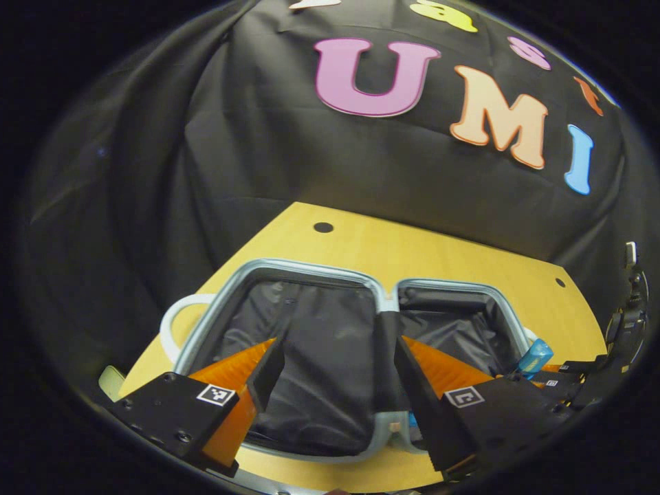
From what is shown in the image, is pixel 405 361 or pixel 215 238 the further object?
pixel 215 238

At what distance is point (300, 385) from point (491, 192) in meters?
0.67

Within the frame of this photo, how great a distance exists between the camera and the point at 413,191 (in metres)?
0.55

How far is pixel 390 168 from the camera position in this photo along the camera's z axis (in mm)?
527

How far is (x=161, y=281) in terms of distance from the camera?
0.62m

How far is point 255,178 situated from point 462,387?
0.70 metres

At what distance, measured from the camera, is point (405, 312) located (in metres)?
0.33

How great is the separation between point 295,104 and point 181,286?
2.605 ft

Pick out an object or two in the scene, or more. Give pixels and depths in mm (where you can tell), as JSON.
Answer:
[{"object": "pale handle", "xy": [167, 329], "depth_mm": 205}, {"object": "table", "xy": [454, 261], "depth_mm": 495}, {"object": "blue bottle", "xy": [535, 357]}, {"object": "suitcase", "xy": [316, 357], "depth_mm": 237}]

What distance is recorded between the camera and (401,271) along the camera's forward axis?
0.45m

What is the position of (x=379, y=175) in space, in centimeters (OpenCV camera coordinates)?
(13.1, -21.9, 54.9)

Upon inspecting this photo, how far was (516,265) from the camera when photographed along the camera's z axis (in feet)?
1.67

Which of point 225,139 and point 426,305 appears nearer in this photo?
point 426,305

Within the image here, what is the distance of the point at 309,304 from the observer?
0.31 meters

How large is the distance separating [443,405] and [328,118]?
2.016ft

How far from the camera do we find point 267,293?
0.32 meters

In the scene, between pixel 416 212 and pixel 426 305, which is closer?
pixel 426 305

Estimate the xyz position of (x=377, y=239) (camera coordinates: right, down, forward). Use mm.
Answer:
(120, -23, 546)
